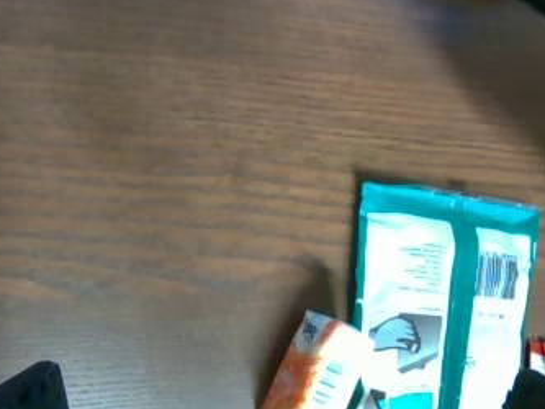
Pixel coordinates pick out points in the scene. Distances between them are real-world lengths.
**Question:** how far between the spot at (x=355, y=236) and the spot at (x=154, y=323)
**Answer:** They're about 0.136 m apart.

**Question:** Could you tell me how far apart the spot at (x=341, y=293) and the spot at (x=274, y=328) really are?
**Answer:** Roughly 0.048 m.

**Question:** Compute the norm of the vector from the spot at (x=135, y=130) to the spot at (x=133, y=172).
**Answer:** The distance is about 0.025 m.

